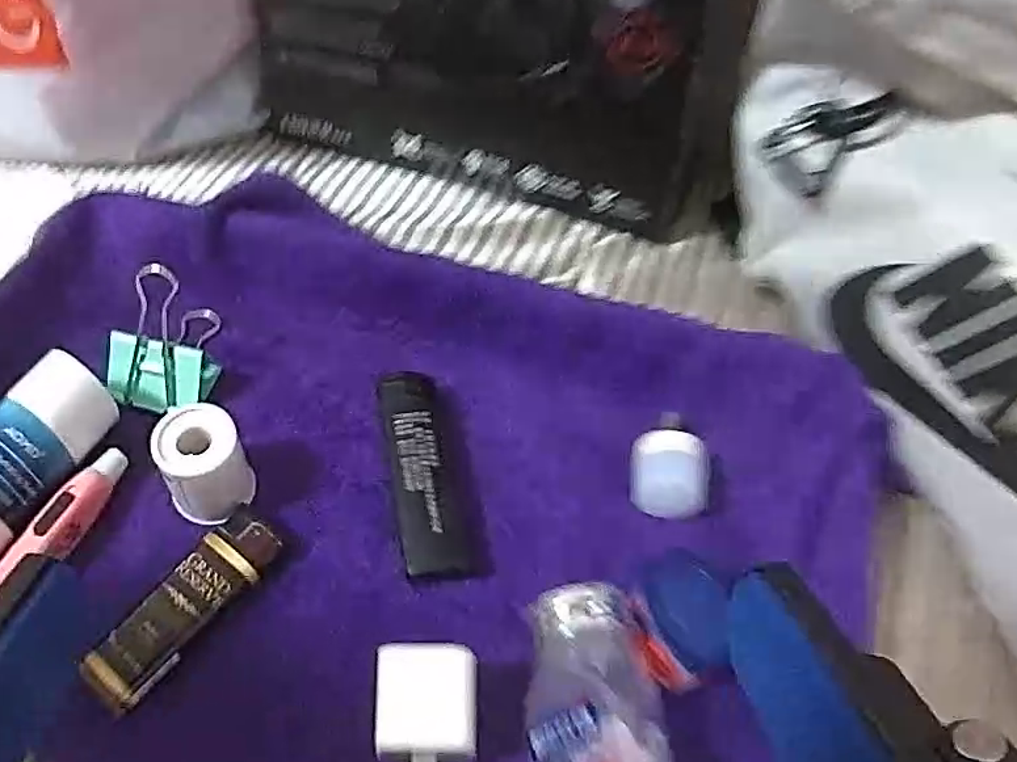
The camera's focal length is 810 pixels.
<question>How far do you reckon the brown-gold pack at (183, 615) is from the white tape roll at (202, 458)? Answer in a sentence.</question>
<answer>distance from the brown-gold pack to the white tape roll is roughly 5.0 cm</answer>
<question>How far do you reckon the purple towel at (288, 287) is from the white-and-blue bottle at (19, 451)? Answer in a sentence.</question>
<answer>distance from the purple towel to the white-and-blue bottle is roughly 12.4 cm</answer>
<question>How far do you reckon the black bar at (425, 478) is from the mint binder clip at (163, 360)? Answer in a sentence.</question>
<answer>distance from the black bar to the mint binder clip is roughly 10.7 cm</answer>
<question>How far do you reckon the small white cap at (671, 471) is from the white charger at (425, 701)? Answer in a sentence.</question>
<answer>distance from the small white cap to the white charger is roughly 10.8 cm</answer>
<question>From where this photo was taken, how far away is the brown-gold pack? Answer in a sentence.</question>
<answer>From the viewpoint of this photo, the brown-gold pack is 22.9 cm away.</answer>
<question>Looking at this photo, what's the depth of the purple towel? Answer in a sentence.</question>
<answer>The purple towel lies at roughly 31.8 cm from the camera.</answer>
